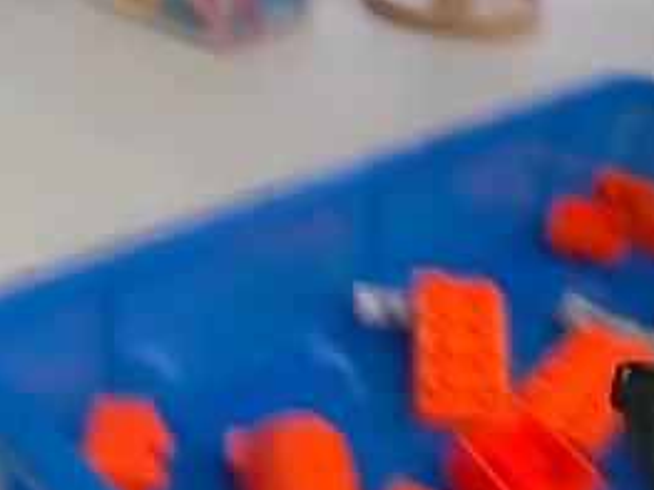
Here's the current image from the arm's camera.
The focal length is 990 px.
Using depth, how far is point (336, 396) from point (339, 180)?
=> 7.5 centimeters
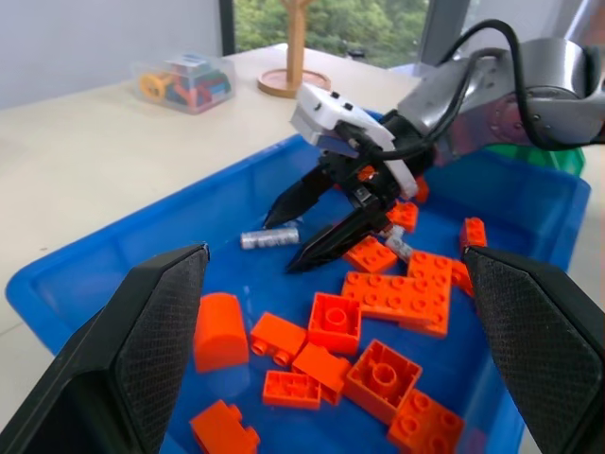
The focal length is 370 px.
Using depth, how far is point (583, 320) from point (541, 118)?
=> 21.8 centimeters
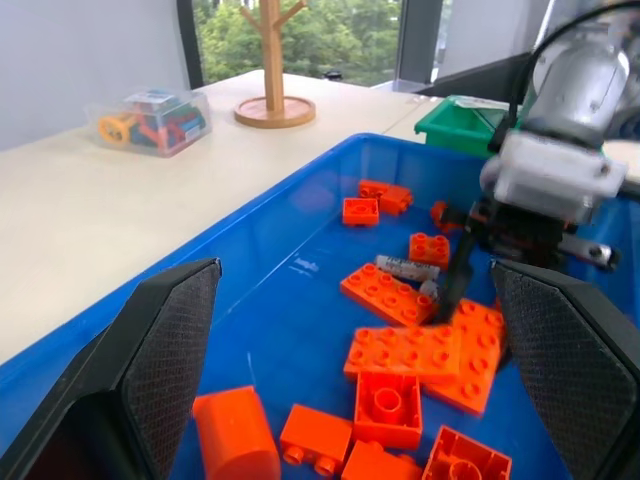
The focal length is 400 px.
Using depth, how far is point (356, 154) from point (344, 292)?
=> 15.3 centimeters
